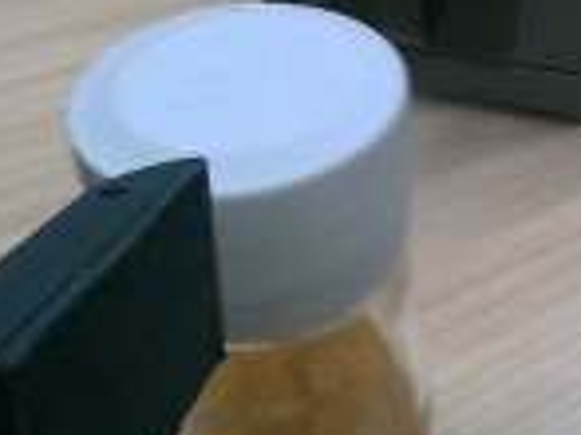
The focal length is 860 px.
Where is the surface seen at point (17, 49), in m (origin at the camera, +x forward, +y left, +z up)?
(0.452, 0.128, 0.083)

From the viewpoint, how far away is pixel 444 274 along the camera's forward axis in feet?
1.018

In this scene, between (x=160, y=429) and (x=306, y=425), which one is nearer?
(x=160, y=429)

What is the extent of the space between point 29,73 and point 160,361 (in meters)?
0.371

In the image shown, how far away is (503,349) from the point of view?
0.925 feet

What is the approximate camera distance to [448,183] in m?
0.347

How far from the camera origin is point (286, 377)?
172 mm

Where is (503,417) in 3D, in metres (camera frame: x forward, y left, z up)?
(0.264, -0.066, -0.062)

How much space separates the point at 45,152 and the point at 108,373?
1.057 ft

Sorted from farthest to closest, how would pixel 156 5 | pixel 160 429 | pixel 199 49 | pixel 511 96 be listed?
pixel 156 5 → pixel 511 96 → pixel 199 49 → pixel 160 429

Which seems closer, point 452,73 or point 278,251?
point 278,251

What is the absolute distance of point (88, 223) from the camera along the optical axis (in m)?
0.087

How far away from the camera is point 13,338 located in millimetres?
70

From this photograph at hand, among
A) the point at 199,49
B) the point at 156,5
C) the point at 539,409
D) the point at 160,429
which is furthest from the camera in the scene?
the point at 156,5

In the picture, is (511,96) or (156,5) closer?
(511,96)

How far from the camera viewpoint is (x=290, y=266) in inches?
5.81

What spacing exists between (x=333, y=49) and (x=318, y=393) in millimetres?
68

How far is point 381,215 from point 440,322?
0.496ft

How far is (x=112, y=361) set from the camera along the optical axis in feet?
0.266

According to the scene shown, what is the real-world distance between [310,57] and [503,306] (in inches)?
6.53

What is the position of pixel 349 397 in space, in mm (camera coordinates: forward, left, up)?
(181, -13, -37)

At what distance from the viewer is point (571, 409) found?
0.857 feet

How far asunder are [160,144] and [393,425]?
9.3 cm
